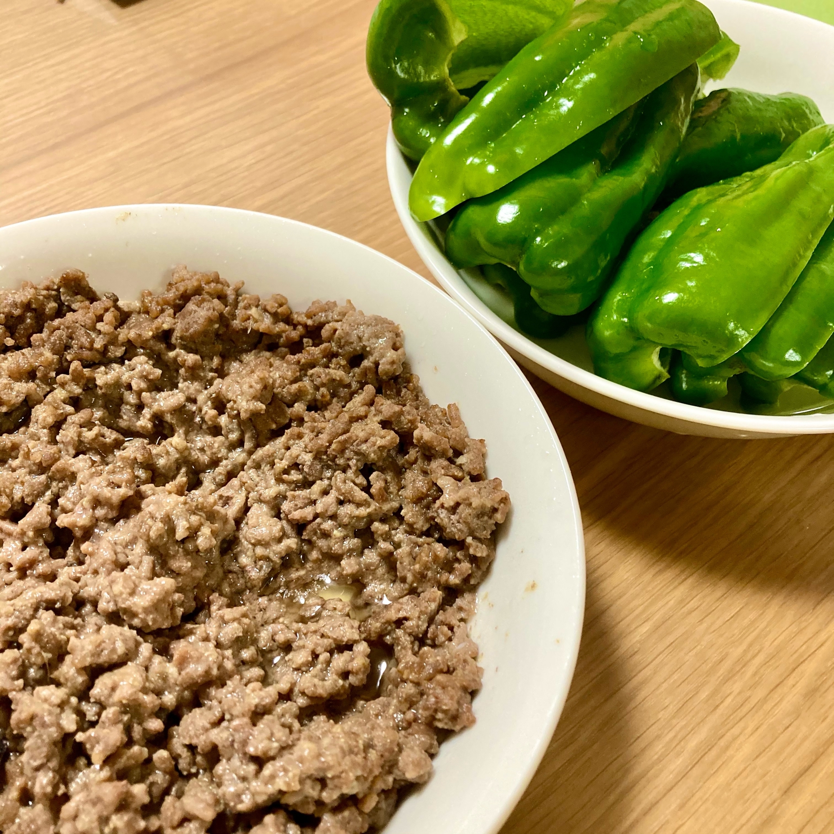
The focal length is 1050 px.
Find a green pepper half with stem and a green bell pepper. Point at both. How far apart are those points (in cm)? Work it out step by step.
Green pepper half with stem: at (737, 135), depth ≈ 29.4 cm
Green bell pepper: at (579, 202), depth ≈ 27.1 cm
Difference in the image plane ≈ 5.4 cm
Depth difference = 29.4 - 27.1 = 2.3 cm
Straight-line distance = √(difference in the image plane² + depth difference²) = √(5.4² + 2.3²) = 5.9 cm
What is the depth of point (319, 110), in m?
0.371
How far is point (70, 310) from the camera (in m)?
0.270
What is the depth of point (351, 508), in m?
0.251
